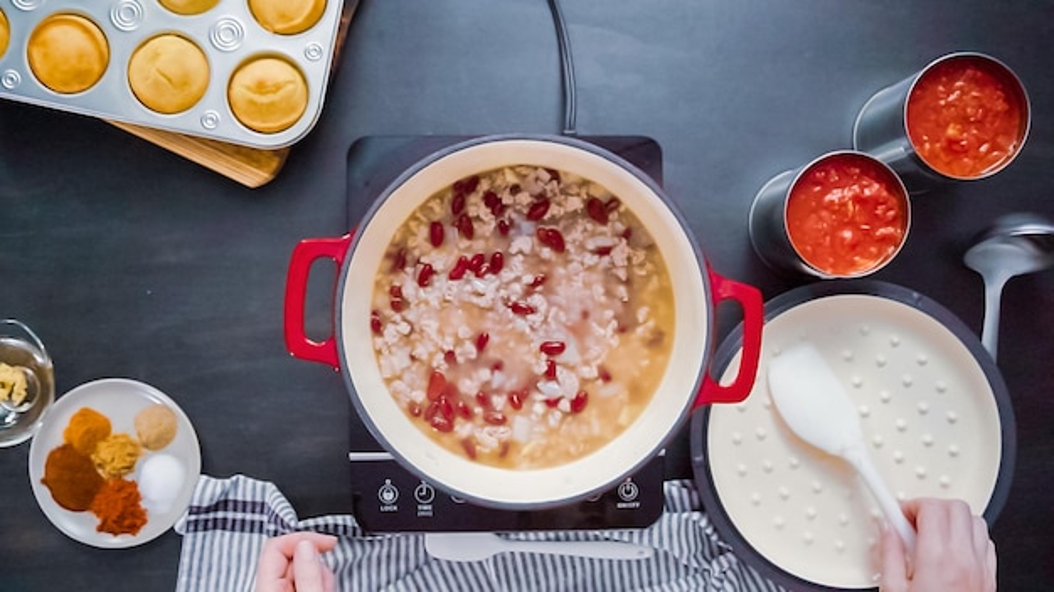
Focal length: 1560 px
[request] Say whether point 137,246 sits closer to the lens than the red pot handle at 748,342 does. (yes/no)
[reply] no
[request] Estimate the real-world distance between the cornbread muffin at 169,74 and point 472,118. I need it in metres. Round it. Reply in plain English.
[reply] ~0.3 m
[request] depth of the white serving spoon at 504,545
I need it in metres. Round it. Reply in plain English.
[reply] 1.3 m.
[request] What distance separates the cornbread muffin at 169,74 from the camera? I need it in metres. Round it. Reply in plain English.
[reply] That's 1.3 m.
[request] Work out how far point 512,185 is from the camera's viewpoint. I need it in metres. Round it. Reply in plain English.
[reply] Close to 1.3 m.
